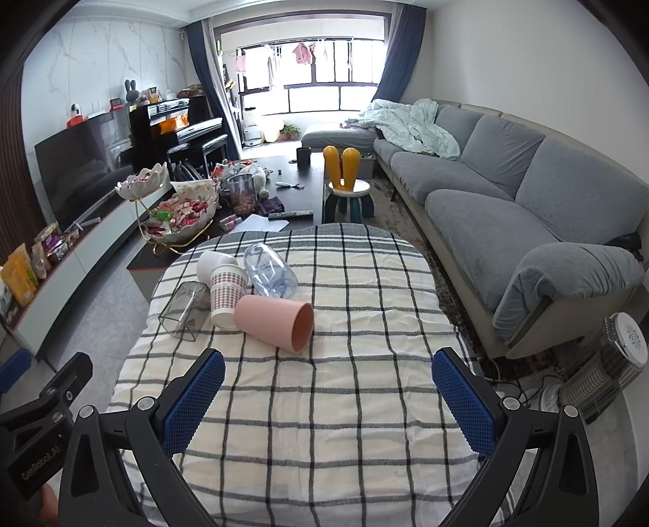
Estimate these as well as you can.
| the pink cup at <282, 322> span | 122 millimetres |
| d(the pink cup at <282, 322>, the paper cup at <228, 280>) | 136 millimetres |
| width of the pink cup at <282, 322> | 66 millimetres |
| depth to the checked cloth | 266 millimetres |
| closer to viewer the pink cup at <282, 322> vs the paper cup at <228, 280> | the pink cup |
